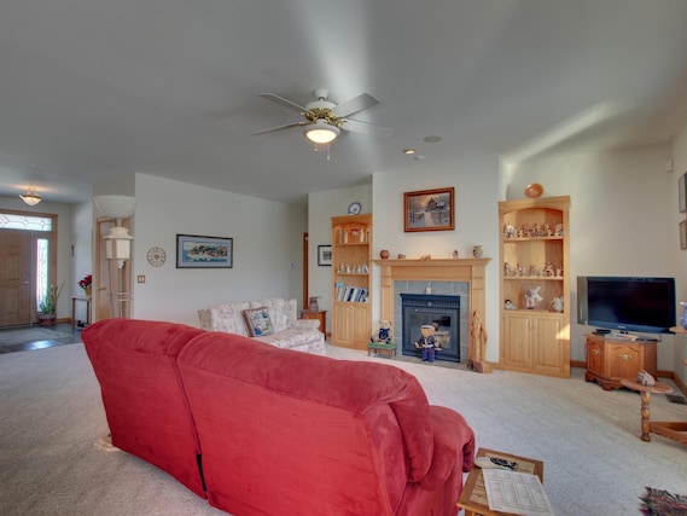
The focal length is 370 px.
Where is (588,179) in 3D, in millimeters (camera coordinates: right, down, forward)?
(3110, -994, 4651)

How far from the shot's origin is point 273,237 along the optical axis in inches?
310

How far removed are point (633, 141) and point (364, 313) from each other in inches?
159

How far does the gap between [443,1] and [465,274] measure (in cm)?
346

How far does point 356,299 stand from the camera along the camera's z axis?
586 cm

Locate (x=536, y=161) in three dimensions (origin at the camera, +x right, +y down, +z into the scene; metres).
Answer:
(2.59, -1.30, 4.93)

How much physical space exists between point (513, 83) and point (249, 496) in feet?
10.5

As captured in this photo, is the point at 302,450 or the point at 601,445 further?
the point at 601,445

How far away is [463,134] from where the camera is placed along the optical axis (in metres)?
3.96

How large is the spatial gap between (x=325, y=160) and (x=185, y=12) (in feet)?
9.55

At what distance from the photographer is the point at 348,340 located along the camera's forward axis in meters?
5.90

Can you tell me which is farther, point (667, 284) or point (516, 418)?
point (667, 284)

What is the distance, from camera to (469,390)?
3819 millimetres

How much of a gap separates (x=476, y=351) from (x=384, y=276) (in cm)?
161

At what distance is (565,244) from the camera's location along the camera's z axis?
436 centimetres

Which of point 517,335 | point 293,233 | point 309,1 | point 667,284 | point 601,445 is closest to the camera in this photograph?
point 309,1

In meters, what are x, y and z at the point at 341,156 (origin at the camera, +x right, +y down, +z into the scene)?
(-0.03, -1.29, 4.72)

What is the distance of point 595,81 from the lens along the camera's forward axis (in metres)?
2.82

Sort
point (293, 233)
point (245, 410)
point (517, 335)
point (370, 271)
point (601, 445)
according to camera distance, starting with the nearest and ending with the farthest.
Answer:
point (245, 410) < point (601, 445) < point (517, 335) < point (370, 271) < point (293, 233)

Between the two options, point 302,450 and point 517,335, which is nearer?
point 302,450

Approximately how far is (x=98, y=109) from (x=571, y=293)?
556cm

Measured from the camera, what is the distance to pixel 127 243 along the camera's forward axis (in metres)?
2.87

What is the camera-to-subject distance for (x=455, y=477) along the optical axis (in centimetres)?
171
